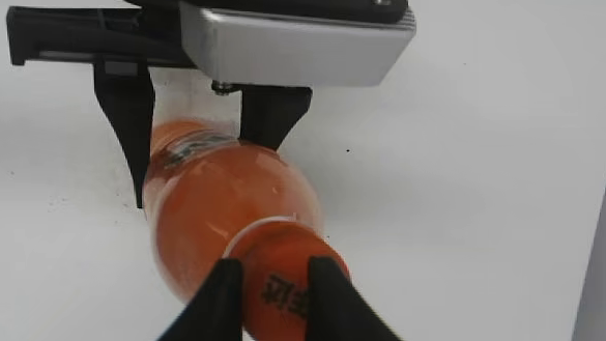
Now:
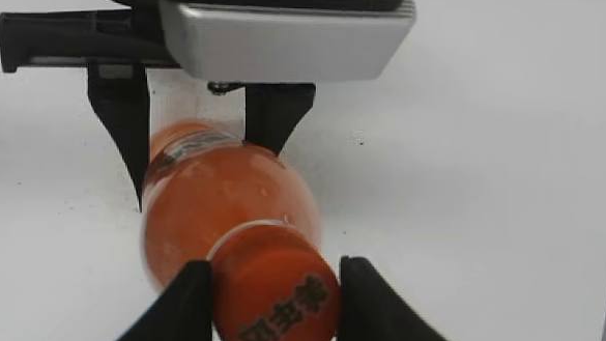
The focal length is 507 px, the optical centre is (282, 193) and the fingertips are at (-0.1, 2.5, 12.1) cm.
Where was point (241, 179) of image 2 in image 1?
[251, 178]
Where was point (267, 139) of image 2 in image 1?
[265, 139]
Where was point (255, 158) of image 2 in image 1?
[260, 157]
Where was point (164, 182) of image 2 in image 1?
[175, 180]
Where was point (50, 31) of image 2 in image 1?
[59, 26]
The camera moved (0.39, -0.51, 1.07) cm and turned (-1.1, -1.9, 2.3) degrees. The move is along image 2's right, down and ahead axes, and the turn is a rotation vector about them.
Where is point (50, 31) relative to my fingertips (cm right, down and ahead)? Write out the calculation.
Same point in image 1: (59, 26)
Lens distortion: small
With the camera's turn undone = (59, 26) rotated by (1.1, 1.9, -2.3) degrees = (71, 26)
Parallax in x = 71 - 50 = 21 px
Pixels from centre = 71 - 282 = -211 px
Depth = (focal length * move right - pixels from centre * move ahead) / parallax = (507 * 0.39 - (-211) * 1.07) / 21 = (197.73 - (-225.77)) / 21 = 423.5 / 21 = 20.2 cm
Right of the camera ≈ -9.1 cm
Down from the camera ≈ -6.4 cm
Offset = (right, down, depth) - fingertips = (-9.1, -6.4, 20.2) - (-0.1, 2.5, 12.1) = (-9.0, -8.9, 8.1) cm
Is that point where the fingertips would close? no
